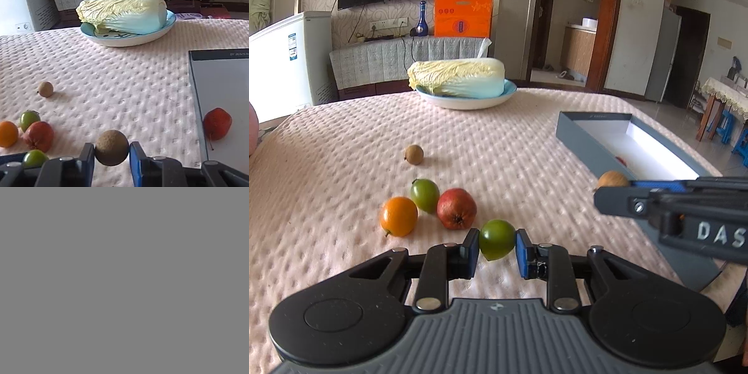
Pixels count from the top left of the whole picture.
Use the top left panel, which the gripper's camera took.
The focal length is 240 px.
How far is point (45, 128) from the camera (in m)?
0.26
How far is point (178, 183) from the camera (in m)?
0.07
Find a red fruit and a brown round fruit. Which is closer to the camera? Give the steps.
Red fruit: at (217, 123), depth ≈ 21.8 cm
Brown round fruit: at (112, 147), depth ≈ 13.6 cm
Compare the depths: 13.6 < 21.8
Answer: brown round fruit
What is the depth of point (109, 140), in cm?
13.9
